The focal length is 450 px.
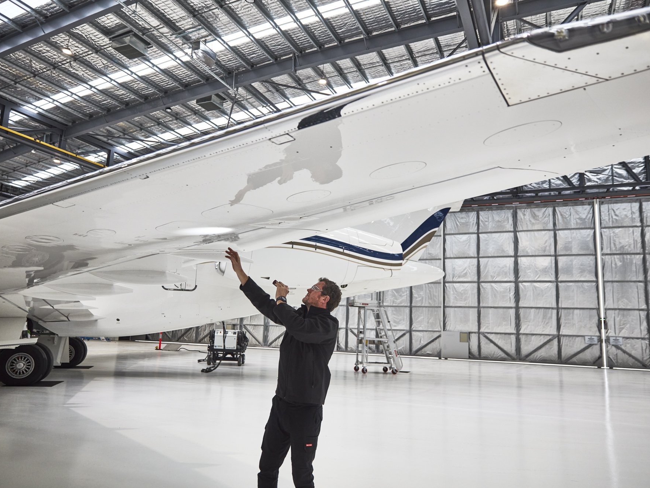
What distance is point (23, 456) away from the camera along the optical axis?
5.08 m

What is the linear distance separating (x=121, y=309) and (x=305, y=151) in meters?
9.39

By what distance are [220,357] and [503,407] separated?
1074cm

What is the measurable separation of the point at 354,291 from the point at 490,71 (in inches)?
404

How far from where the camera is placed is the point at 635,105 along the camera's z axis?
7.59 feet

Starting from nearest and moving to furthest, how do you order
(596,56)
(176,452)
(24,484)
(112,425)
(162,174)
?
(596,56) < (162,174) < (24,484) < (176,452) < (112,425)

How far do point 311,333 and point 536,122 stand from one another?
2175 mm

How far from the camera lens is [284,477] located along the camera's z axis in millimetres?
4689

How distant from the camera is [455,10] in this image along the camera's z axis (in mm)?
11350

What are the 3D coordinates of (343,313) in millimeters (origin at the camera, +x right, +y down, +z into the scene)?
(1235, 4630, 29834)

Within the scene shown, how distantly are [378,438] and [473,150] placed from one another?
473 centimetres

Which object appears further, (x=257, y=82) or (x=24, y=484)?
(x=257, y=82)

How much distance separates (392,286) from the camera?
499 inches

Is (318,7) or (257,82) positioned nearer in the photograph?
(318,7)

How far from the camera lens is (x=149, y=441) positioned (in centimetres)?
589

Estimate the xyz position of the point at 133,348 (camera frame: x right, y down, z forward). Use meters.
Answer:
(-11.57, 6.32, 27.42)

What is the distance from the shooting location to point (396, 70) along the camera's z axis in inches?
584

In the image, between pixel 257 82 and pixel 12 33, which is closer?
pixel 12 33

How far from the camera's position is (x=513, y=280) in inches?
1016

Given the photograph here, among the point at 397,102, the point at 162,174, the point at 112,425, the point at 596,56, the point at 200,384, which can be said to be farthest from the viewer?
the point at 200,384

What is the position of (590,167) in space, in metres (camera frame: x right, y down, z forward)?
(1.84, -0.53, 3.02)

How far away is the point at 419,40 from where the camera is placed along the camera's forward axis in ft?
38.9

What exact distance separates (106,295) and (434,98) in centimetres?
872
